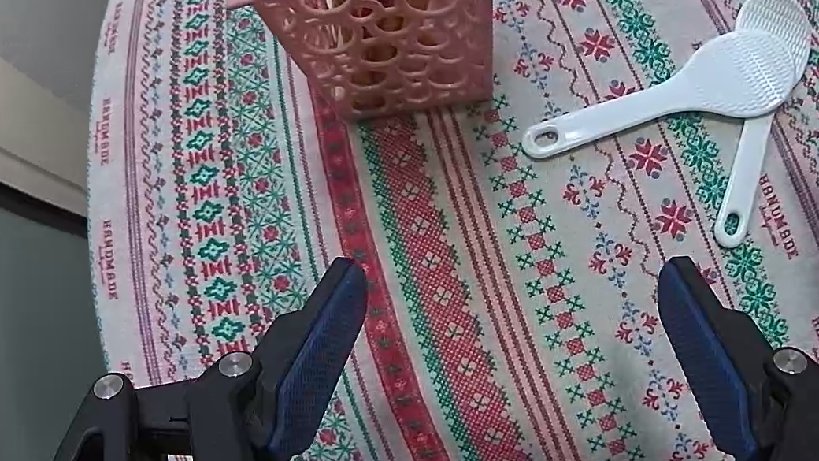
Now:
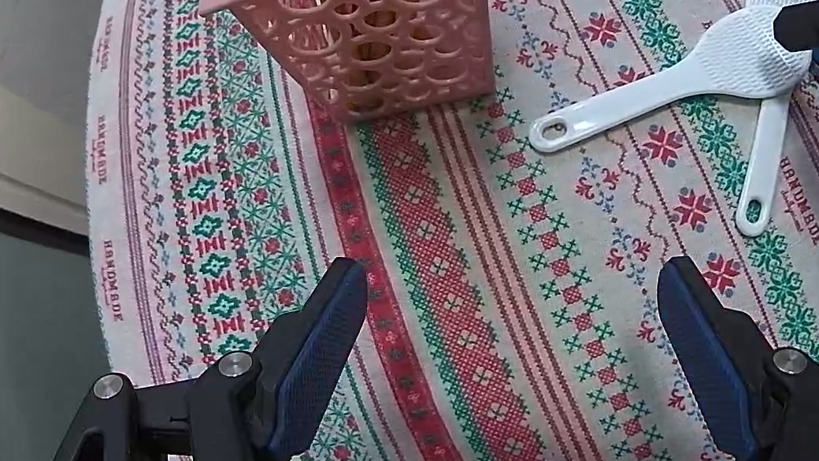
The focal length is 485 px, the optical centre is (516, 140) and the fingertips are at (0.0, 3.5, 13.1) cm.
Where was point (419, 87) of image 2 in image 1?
[421, 90]
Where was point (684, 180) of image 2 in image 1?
[666, 191]
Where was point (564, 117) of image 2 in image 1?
[556, 126]
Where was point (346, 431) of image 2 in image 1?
[333, 415]
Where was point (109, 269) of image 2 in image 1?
[106, 248]
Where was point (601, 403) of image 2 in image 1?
[579, 399]
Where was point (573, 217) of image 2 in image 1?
[560, 221]
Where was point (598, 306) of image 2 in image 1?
[580, 306]
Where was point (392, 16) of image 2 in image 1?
[401, 21]
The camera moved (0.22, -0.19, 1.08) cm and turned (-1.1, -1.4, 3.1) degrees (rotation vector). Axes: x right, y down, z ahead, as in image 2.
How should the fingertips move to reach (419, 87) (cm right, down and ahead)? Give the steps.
In image 1: (421, 90)
Lens distortion: small
Without the rotation = (421, 90) rotated by (1.1, 1.4, -3.1) degrees = (430, 86)
Disparity in x = 430 − 419 = 11 px
Pixels from centre = 430 − 516 = -86 px
Depth = (focal length × move right − pixels from centre × move ahead) / disparity = (485 × 0.22 − (-86) × 1.08) / 11 = (106.7 − (-92.88)) / 11 = 199.58 / 11 = 18.1 cm
Right of the camera = (x − centre x) × depth / focal length = (419 − 516) × 18.1 / 485 = -3.6 cm
Down from the camera = (y − centre y) × depth / focal length = (87 − 140) × 18.1 / 485 = -2.0 cm
Offset = (right, down, depth) − fingertips = (-3.6, -2.0, 18.1) − (0.0, 3.5, 13.1) = (-3.6, -5.5, 5.0) cm
Is that point where the fingertips would close? no
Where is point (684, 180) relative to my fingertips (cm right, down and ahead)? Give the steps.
In image 1: (666, 191)
Lens distortion: small
Without the rotation = (666, 191) rotated by (1.1, 1.4, -3.1) degrees = (681, 173)
Disparity in y = 173 − 180 = -7 px, too small to triangulate
Depth ≈ 18.7 cm
Right of the camera ≈ 6.8 cm
Down from the camera ≈ 1.6 cm
Offset = (right, down, depth) − fingertips = (6.8, 1.6, 18.7) − (0.0, 3.5, 13.1) = (6.8, -1.9, 5.6) cm
Is that point where the fingertips would close? no
